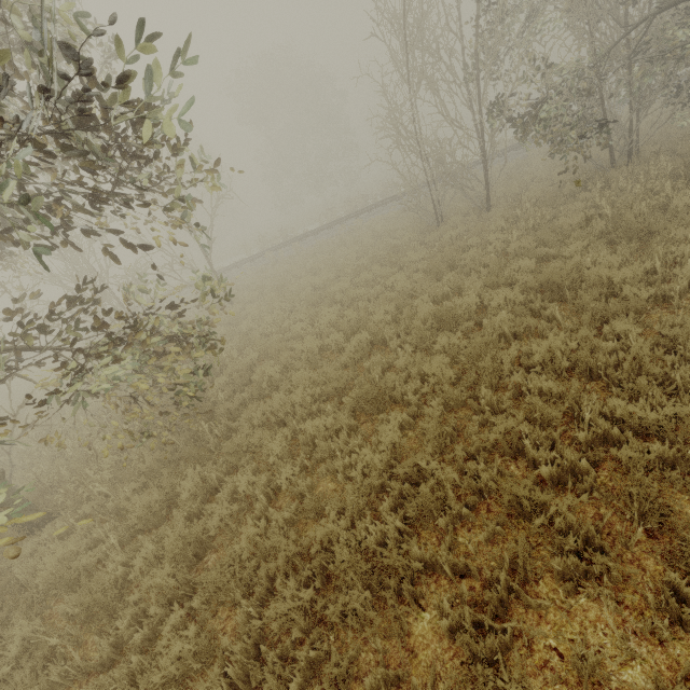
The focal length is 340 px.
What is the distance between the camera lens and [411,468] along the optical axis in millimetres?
4230

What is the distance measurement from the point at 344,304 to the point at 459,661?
30.3 ft

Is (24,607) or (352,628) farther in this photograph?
(24,607)

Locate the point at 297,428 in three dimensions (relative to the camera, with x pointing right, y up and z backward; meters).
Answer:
(-0.86, -1.50, -6.20)

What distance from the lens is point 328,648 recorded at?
3295 millimetres

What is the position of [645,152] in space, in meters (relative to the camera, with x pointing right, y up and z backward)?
(10.03, 6.43, -11.52)

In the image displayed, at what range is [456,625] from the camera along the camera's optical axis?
3045mm

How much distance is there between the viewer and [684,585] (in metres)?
2.67

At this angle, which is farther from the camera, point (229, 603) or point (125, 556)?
point (125, 556)

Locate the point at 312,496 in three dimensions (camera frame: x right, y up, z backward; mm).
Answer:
(-483, -2224, -5066)

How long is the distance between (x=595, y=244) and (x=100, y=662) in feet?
36.8

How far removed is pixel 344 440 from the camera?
18.0 feet

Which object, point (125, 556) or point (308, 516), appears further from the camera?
point (125, 556)

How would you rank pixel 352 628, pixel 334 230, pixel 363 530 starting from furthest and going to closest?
pixel 334 230
pixel 363 530
pixel 352 628

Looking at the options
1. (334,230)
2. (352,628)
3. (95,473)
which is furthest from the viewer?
(334,230)

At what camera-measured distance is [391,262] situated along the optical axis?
39.9ft

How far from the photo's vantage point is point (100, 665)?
13.1ft

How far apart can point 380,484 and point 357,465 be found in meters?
0.39

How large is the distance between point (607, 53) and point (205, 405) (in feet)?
45.6

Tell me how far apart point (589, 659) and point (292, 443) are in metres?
4.74

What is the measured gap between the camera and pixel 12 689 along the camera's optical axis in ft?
13.5
